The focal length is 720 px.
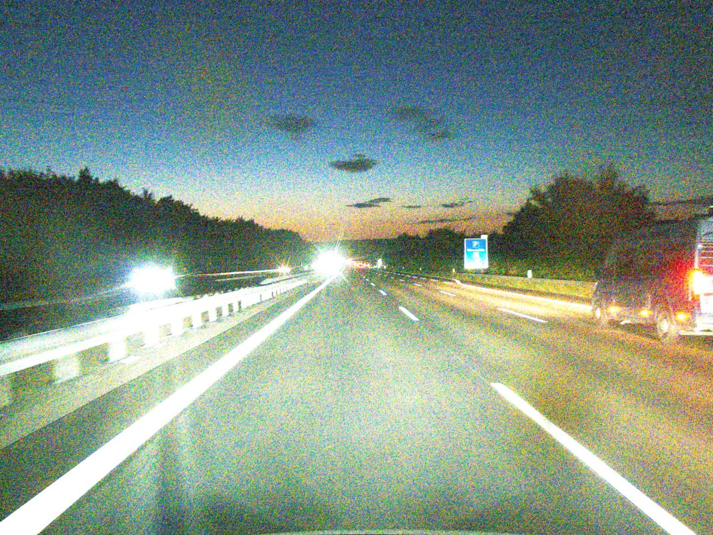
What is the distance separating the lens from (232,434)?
21.9 ft

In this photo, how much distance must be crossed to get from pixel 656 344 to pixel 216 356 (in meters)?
8.80

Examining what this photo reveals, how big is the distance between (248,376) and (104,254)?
2932 inches

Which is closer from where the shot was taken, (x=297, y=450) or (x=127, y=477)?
(x=127, y=477)

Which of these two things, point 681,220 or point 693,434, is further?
point 681,220

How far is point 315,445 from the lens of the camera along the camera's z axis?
6.25 metres

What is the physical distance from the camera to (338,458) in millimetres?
5750

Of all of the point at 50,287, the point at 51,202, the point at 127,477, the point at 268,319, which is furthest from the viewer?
the point at 51,202

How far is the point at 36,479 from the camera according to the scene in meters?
5.17

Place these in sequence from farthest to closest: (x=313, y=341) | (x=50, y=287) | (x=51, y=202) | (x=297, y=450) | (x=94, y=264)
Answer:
(x=94, y=264) > (x=51, y=202) > (x=50, y=287) > (x=313, y=341) > (x=297, y=450)

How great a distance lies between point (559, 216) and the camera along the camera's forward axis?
5383cm

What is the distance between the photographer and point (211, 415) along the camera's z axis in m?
7.41

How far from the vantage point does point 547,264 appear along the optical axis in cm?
5730

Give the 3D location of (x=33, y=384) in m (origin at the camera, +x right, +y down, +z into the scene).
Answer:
(-4.27, 1.47, 9.54)

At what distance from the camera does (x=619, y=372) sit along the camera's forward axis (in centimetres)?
1053

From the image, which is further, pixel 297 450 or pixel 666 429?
pixel 666 429

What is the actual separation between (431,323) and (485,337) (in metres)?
3.62

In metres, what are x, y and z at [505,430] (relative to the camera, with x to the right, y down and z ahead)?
(1.41, 1.46, 6.78)

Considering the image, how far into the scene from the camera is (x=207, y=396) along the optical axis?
854 cm

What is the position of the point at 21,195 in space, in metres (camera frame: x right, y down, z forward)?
(-28.84, -5.95, 62.24)

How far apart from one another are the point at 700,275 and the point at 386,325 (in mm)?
7757

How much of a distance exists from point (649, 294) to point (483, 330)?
391 centimetres

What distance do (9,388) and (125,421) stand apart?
2.95 m
